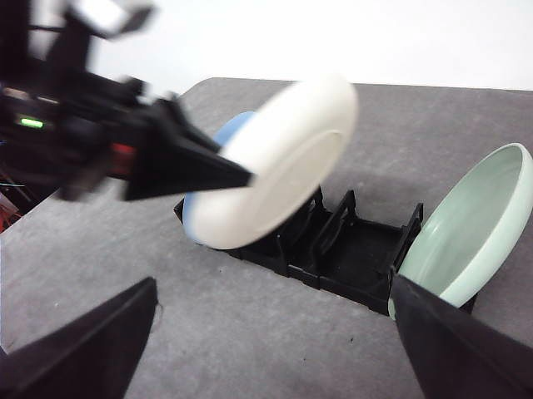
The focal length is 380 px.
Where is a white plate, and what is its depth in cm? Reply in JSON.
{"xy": [291, 145], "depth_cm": 28.1}
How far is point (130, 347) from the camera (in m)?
0.10
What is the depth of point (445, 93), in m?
0.70
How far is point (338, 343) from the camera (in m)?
0.42
